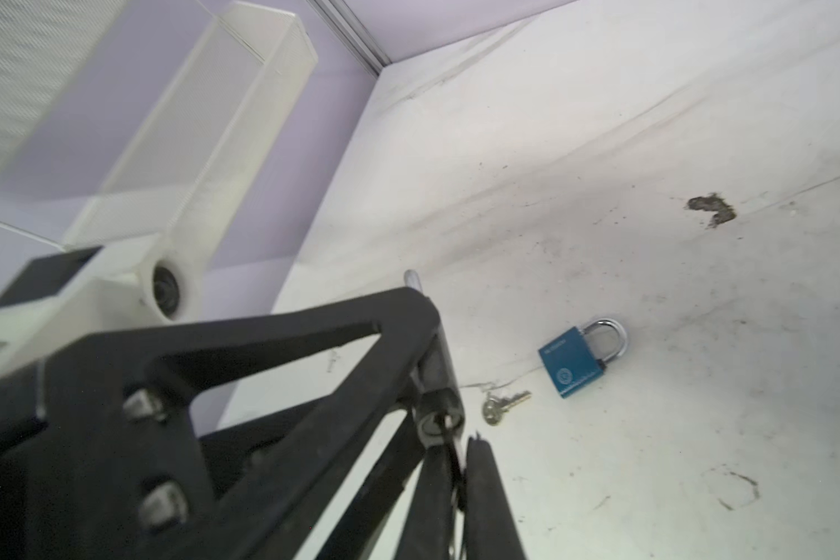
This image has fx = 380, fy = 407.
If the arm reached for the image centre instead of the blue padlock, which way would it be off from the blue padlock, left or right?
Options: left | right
left
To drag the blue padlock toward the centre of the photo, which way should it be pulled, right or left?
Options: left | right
left
